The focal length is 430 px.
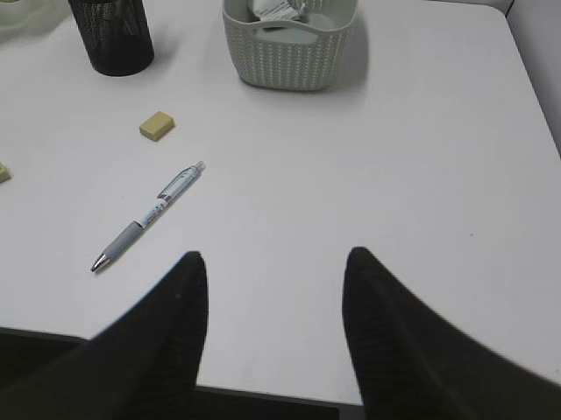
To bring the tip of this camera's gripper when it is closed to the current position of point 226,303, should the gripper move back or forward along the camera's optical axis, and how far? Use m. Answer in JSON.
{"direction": "forward", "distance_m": 0.232}

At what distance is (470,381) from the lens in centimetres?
6.3

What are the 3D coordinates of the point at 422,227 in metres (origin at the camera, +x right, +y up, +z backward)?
(0.132, -0.031, -0.405)

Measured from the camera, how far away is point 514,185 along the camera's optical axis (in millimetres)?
439

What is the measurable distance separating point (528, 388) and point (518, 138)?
48.6cm

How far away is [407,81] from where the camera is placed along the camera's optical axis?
0.538 metres

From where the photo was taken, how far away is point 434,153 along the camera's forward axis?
1.523ft

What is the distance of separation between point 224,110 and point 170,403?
0.435 meters

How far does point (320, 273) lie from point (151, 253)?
14.9 centimetres

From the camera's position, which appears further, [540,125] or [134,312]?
[540,125]

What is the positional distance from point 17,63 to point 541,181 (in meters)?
0.614

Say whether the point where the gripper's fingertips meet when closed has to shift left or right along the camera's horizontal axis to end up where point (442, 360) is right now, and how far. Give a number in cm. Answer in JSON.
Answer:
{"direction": "right", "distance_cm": 2.7}

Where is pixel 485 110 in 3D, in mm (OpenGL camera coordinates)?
(238, 98, -508)

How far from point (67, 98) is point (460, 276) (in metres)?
0.457

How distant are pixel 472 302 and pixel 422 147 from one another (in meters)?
0.178

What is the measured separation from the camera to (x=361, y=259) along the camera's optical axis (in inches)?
4.33

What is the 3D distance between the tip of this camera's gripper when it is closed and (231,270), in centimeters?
25.6

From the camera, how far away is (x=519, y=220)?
41.4 cm

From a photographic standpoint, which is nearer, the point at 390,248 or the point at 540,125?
the point at 390,248

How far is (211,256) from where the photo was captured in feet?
1.240

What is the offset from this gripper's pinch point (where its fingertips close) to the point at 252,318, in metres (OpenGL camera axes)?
(-0.022, -0.075, -0.225)

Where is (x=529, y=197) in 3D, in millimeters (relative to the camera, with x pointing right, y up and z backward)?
(245, -3, -431)

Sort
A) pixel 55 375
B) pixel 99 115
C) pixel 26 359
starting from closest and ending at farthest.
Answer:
1. pixel 55 375
2. pixel 26 359
3. pixel 99 115

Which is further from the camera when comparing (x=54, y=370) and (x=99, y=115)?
(x=99, y=115)

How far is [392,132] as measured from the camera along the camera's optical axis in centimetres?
48.2

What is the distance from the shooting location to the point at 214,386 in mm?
316

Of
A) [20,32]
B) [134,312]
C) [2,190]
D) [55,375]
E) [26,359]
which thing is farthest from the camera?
[20,32]
